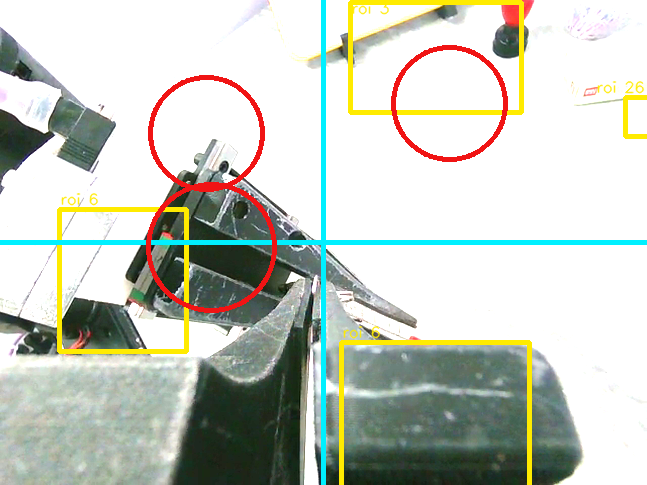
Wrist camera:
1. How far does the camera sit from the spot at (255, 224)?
16.5 centimeters
